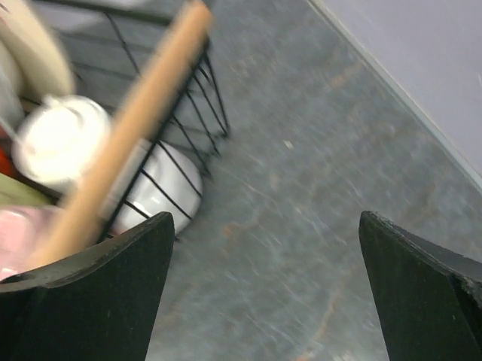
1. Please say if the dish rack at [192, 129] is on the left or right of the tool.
left
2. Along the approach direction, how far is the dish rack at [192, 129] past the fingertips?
23.2cm
